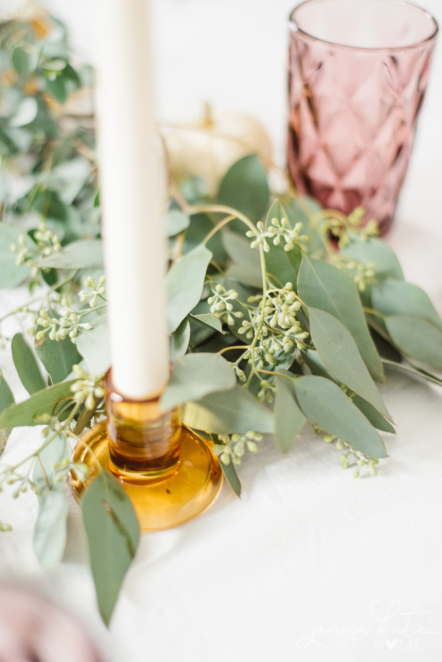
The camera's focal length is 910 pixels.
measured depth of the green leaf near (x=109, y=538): 33.3 cm
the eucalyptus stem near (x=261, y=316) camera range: 37.5 cm
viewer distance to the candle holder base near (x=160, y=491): 37.6 cm
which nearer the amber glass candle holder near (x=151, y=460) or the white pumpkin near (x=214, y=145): the amber glass candle holder
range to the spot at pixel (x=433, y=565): 36.1 cm
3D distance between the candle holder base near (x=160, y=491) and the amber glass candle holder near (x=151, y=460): 1.7 cm
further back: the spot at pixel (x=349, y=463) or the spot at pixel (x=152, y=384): the spot at pixel (x=349, y=463)
